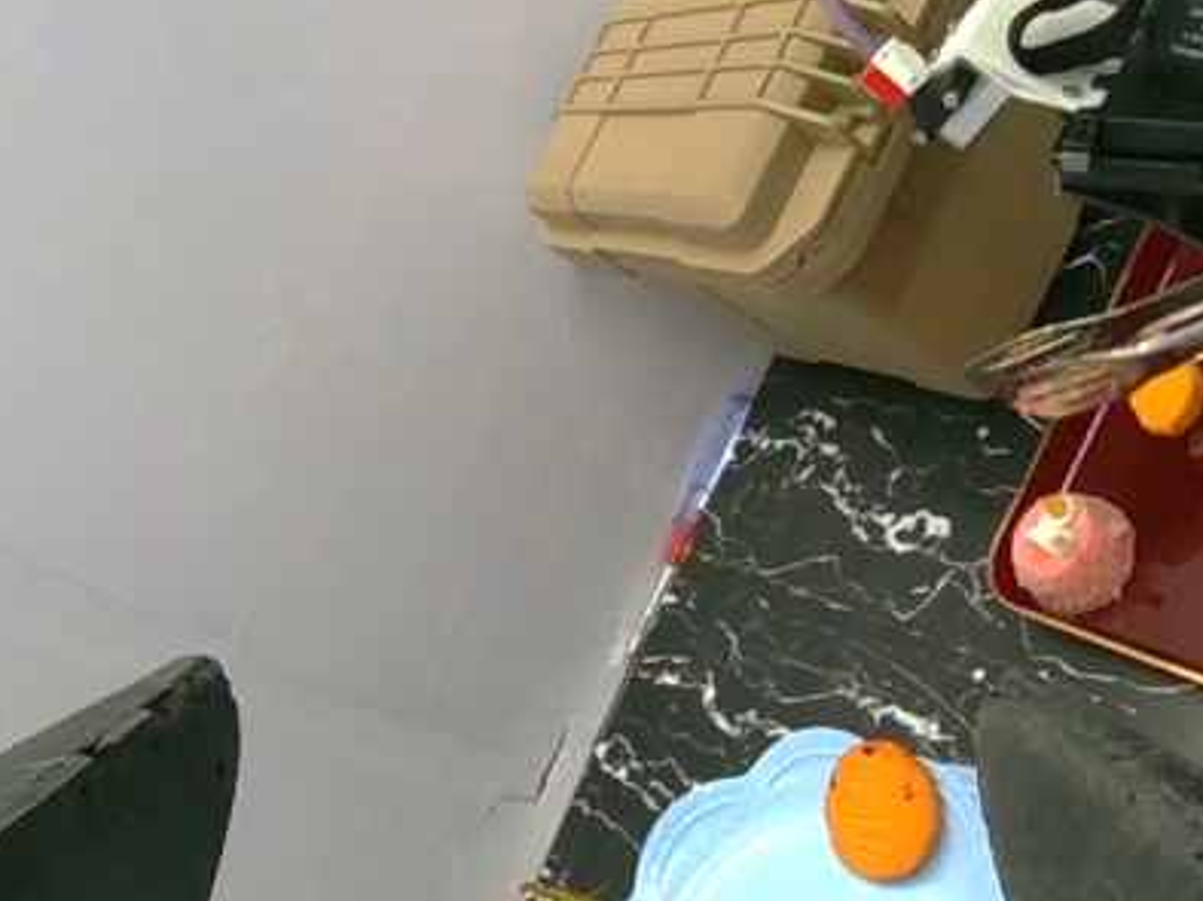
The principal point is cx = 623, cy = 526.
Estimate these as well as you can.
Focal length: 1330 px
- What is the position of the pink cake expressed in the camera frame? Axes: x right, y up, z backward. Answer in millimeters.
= 199, -2, -585
